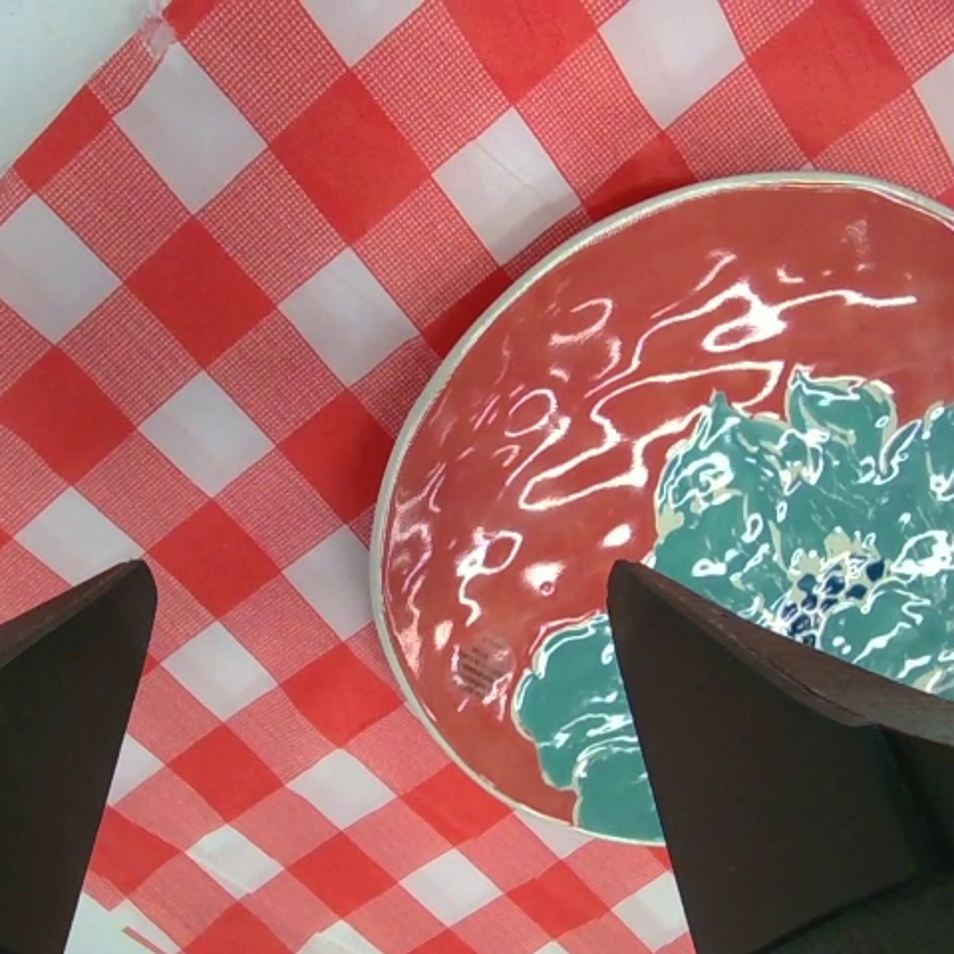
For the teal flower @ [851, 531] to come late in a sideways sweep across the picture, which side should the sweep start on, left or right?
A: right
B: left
B: left
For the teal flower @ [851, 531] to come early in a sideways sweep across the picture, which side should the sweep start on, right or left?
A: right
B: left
A: right
